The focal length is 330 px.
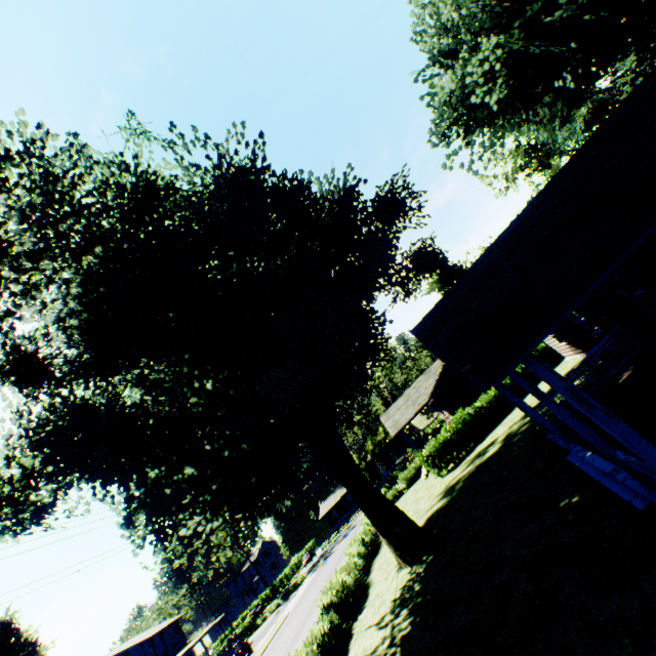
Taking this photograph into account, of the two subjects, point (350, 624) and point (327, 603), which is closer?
point (350, 624)

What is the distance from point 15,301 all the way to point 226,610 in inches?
3707

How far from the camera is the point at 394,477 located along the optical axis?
46.1 m

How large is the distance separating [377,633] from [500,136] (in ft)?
80.2

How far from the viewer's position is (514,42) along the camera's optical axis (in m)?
14.6

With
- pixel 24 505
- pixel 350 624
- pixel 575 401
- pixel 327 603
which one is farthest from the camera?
pixel 327 603

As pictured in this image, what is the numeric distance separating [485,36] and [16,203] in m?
20.9

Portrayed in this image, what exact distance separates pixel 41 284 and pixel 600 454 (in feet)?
56.7

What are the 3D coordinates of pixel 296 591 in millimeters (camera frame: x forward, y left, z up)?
(42250, 4027, -33998)

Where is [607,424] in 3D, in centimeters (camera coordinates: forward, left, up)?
(421, -359, -124)

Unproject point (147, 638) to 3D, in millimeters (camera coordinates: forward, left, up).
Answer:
(34000, 18753, -32141)

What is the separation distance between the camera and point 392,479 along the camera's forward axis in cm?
4647

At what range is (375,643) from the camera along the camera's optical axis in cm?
1095

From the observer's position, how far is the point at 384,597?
45.3 feet

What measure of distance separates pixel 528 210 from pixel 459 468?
59.3 ft

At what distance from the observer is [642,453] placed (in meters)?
4.05

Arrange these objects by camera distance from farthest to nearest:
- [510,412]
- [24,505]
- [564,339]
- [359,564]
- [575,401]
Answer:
[510,412]
[359,564]
[564,339]
[24,505]
[575,401]

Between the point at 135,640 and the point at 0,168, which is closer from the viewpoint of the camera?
the point at 0,168

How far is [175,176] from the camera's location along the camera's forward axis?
42.7 ft

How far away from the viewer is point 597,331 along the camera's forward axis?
14781 millimetres

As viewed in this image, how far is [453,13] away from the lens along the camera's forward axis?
16438 mm

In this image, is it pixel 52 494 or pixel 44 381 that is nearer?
pixel 44 381

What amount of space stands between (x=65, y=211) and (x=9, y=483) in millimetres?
8419
